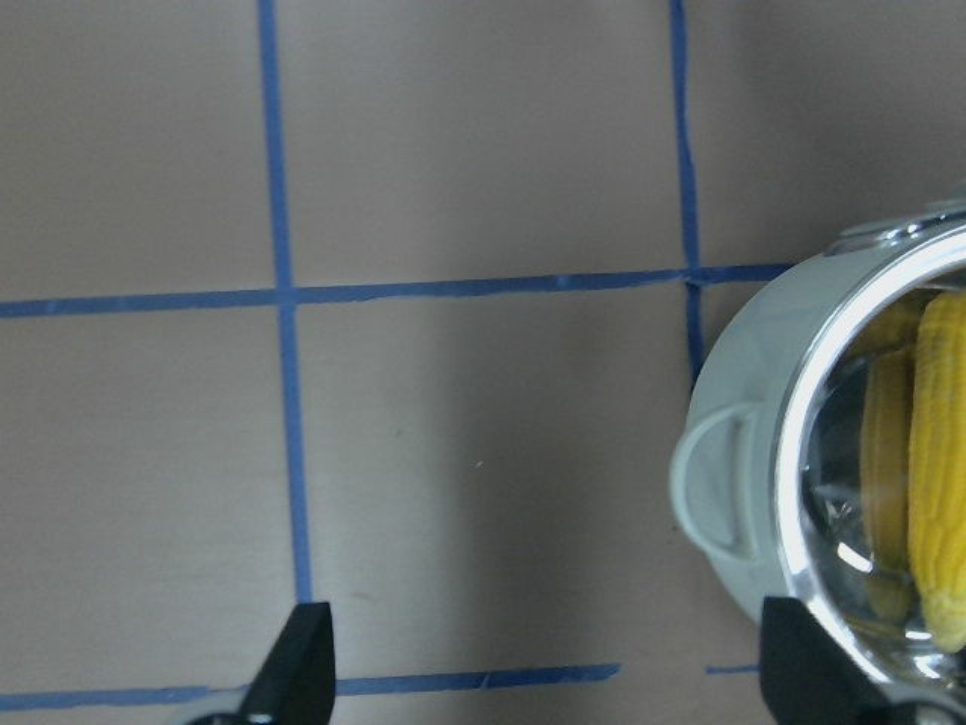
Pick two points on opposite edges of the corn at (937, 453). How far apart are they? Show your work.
Real size ≈ 17.7 cm
Edge pixels: (937, 298), (937, 645)
Size in the image = 645 − 298 = 347 px
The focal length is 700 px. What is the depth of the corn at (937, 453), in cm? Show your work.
Depth = focal length × real size ÷ size in the image = 700 × 17.7 ÷ 347 = 35.7 cm
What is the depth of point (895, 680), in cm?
30.3
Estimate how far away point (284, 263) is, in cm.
41.8
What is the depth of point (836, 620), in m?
0.298
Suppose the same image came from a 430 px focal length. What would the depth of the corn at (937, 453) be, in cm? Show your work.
Depth = focal length × real size ÷ size in the image = 430 × 17.7 ÷ 347 = 21.9 cm
